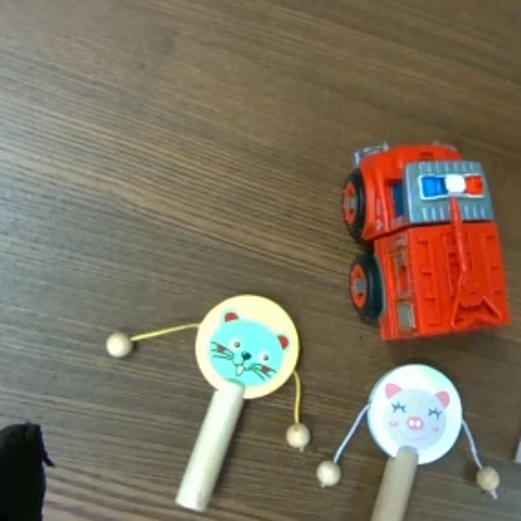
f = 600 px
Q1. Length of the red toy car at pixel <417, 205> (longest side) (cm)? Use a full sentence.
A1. Tip to tip, the red toy car at pixel <417, 205> measures about 9.0 cm.

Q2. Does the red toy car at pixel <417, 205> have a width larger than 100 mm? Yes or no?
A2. No

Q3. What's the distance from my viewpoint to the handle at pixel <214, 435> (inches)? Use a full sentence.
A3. Along the camera's viewing axis, the handle at pixel <214, 435> is 10.8 in out.

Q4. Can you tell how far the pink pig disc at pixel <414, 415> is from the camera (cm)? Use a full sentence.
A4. The camera sees the pink pig disc at pixel <414, 415> at a depth of 30.3 cm.

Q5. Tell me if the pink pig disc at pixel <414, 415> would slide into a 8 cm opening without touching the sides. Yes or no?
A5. Yes

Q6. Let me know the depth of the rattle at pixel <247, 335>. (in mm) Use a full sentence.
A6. The camera is separated from the rattle at pixel <247, 335> by 289 mm.

